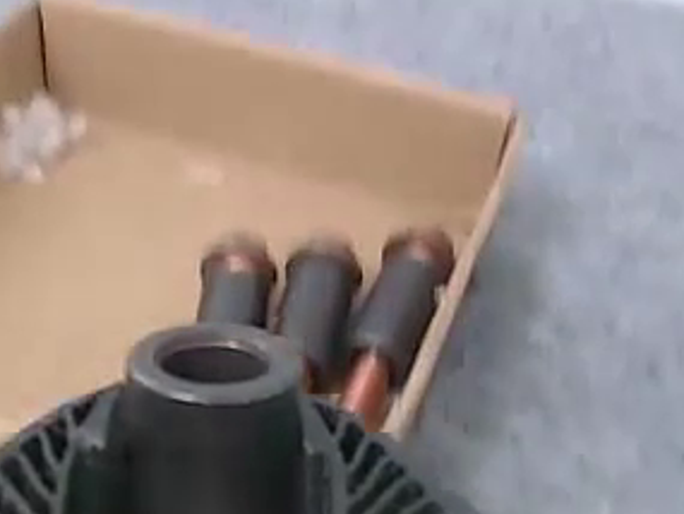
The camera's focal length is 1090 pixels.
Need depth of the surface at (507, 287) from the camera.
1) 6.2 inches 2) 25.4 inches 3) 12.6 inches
3
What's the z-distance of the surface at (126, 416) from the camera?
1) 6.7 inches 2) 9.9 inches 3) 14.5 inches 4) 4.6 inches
4
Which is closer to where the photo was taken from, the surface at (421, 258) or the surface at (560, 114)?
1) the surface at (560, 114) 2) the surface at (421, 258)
2
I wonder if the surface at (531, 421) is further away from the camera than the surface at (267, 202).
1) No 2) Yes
1
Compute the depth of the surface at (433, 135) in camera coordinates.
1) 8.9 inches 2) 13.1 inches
2
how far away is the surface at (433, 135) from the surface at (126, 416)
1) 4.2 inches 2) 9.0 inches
2
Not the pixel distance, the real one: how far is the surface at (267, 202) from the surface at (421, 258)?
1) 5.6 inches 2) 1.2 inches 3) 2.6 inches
3
